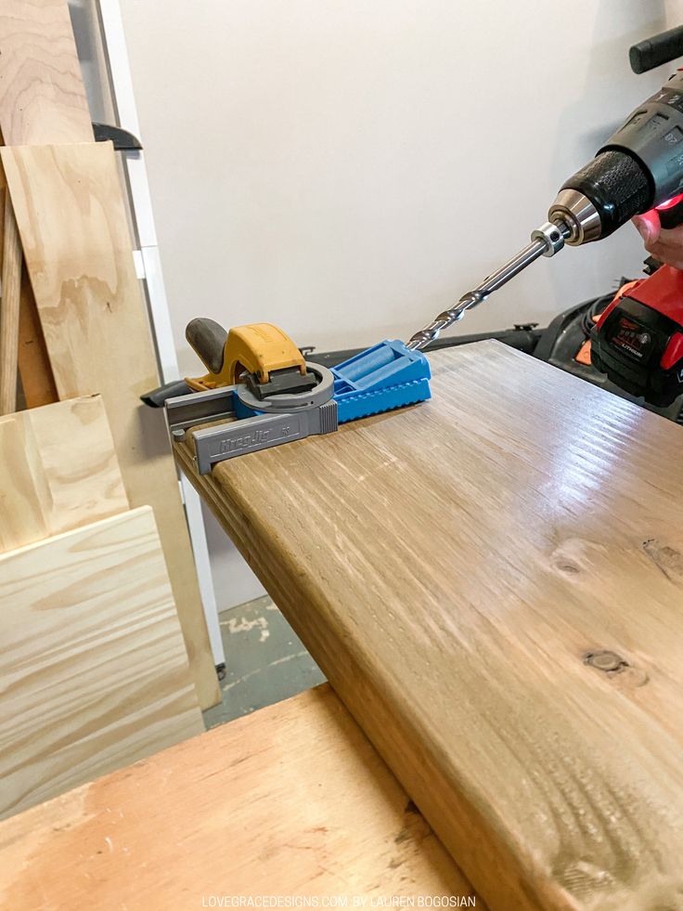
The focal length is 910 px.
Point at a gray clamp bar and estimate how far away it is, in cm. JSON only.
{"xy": [244, 427], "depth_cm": 49.1}
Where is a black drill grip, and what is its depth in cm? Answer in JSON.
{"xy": [613, 188], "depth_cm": 54.7}
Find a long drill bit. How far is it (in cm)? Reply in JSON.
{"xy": [495, 281], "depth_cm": 59.8}
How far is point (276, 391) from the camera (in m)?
0.512
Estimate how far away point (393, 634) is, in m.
0.379
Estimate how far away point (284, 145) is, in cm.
83.7
